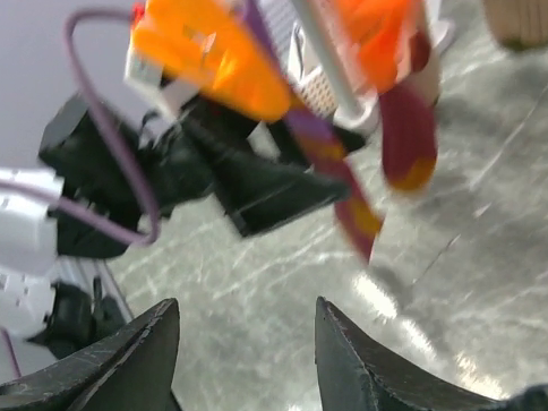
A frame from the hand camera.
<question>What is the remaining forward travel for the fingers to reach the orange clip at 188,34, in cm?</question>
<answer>13.2 centimetres</answer>
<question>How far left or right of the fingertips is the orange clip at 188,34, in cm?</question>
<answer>Left: 3.0 centimetres</answer>
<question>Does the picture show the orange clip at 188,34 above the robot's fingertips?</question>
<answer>Yes</answer>
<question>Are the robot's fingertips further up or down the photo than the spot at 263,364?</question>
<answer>Up</answer>
